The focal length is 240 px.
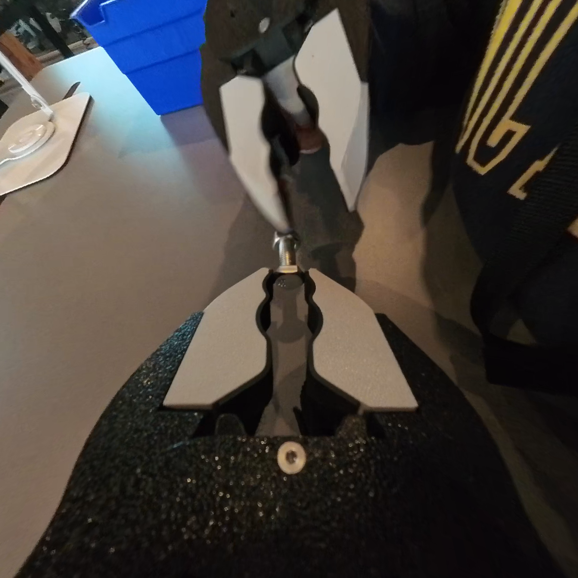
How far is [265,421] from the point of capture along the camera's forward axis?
0.460 feet

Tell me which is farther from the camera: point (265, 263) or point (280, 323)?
point (265, 263)

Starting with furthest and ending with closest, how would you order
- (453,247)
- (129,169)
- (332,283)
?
(129,169), (453,247), (332,283)

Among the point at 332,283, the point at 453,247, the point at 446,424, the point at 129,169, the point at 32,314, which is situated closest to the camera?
the point at 446,424

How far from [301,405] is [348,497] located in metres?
0.10

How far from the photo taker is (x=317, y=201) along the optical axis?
0.20 m

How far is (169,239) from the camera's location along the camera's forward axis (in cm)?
22.4

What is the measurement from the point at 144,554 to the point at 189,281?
17.7 centimetres

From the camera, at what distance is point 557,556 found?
95 mm

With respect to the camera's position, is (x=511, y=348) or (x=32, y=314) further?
(x=32, y=314)

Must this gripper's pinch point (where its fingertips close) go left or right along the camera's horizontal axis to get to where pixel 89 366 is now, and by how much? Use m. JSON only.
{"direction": "left", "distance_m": 0.151}

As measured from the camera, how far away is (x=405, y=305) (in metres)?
0.15

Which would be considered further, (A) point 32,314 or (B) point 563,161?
(A) point 32,314

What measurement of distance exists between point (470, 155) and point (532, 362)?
9.5 cm

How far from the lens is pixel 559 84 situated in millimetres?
77

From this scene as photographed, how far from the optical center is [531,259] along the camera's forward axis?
0.09 m

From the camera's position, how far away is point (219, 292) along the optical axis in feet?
0.61

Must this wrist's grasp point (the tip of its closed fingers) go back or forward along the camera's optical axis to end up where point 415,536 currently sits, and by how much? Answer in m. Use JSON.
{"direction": "back", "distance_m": 0.104}

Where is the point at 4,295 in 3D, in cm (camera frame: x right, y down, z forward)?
(-28.4, 0.6, 24.2)

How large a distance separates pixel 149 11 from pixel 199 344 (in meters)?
0.34

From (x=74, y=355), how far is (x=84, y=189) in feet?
0.71

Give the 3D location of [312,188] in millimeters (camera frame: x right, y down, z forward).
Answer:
(20, -88, 212)

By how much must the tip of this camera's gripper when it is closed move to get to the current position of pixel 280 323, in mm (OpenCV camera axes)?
(-6, 32, 21)

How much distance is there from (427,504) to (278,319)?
0.420ft

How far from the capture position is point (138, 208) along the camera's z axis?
0.838ft

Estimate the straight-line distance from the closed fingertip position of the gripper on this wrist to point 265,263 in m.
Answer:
0.05

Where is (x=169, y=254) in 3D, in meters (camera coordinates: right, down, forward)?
(-0.107, -0.031, 0.216)
